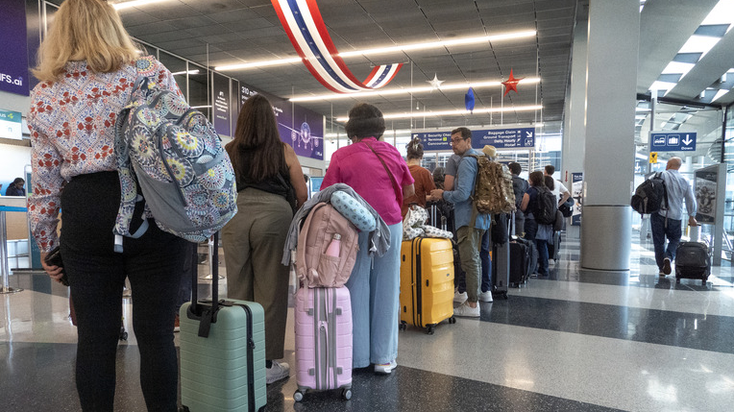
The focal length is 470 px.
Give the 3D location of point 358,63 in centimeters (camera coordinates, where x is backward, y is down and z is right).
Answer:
(-1092, -330, -19)

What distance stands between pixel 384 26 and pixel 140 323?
8315 mm

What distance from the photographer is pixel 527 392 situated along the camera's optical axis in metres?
2.24

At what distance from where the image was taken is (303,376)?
2.13 meters

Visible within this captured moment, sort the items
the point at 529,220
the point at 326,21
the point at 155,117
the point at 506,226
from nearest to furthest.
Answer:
1. the point at 155,117
2. the point at 506,226
3. the point at 529,220
4. the point at 326,21

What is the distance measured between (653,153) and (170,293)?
1123 cm

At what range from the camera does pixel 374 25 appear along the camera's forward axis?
8.64 m

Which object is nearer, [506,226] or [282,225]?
[282,225]

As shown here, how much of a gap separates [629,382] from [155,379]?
7.36 feet

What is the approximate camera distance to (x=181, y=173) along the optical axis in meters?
1.20

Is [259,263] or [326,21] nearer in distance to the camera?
[259,263]

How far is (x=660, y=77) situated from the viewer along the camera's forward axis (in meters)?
13.4

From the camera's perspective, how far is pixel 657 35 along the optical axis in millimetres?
9972

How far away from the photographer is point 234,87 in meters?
12.5

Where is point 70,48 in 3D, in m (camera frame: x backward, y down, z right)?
(-1.28, -0.43, -0.81)

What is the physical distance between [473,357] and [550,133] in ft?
69.6

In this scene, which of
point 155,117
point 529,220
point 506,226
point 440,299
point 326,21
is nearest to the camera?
point 155,117

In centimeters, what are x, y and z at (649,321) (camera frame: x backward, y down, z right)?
(-369, 91, 222)

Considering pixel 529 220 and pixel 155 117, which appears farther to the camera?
pixel 529 220

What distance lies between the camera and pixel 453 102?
598 inches

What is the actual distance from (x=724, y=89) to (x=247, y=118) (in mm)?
15868

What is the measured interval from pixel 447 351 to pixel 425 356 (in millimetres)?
174

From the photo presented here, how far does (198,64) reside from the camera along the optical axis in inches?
446
